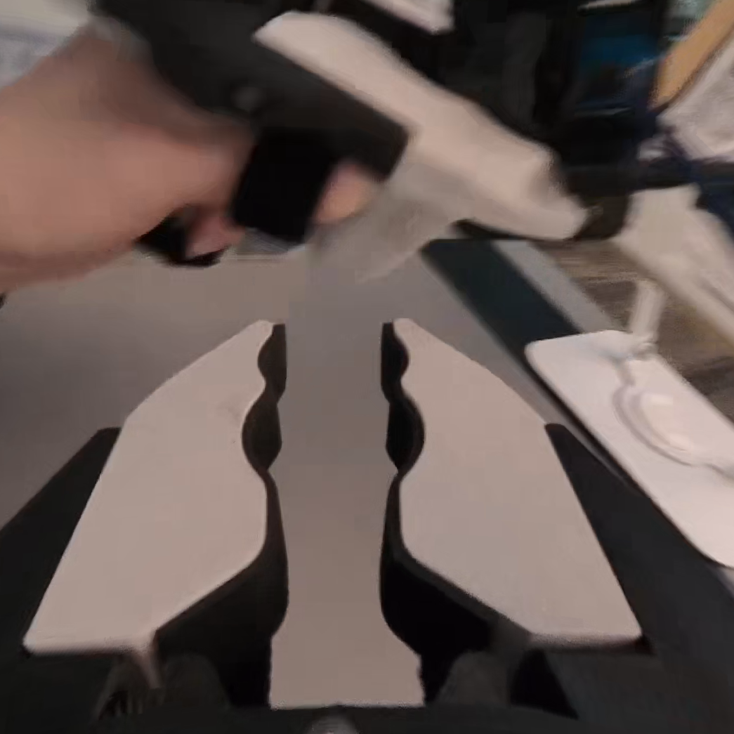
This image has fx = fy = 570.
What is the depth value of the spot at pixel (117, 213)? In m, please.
0.155
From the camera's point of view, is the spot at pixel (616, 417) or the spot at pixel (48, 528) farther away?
spot at pixel (616, 417)
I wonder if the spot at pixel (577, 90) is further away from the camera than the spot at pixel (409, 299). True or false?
False
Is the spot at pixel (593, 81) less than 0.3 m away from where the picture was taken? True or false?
True
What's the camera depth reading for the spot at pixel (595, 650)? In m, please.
0.064
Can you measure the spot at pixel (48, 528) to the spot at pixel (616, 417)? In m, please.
0.482
